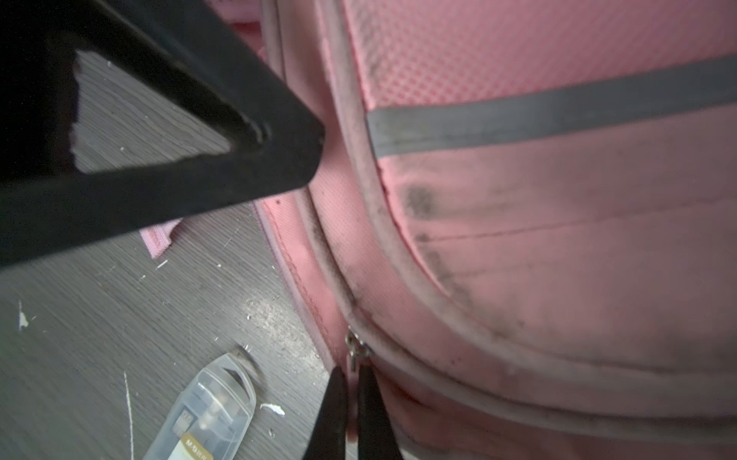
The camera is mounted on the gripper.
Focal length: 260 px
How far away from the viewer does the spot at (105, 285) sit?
0.181 m
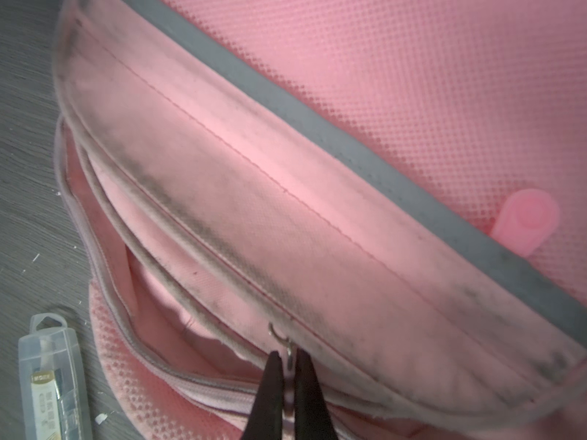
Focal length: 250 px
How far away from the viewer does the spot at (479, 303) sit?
0.073 m
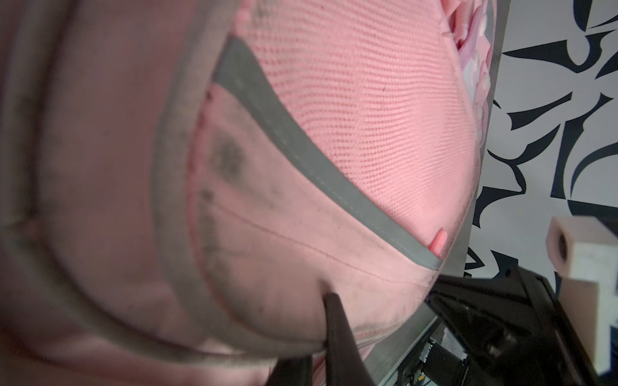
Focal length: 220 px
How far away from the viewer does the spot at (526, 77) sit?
0.527 m
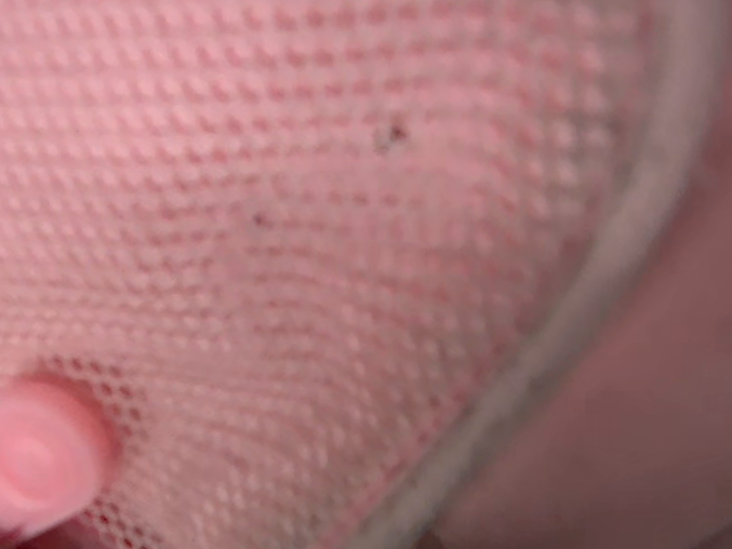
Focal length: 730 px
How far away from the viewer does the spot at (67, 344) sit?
0.075 m
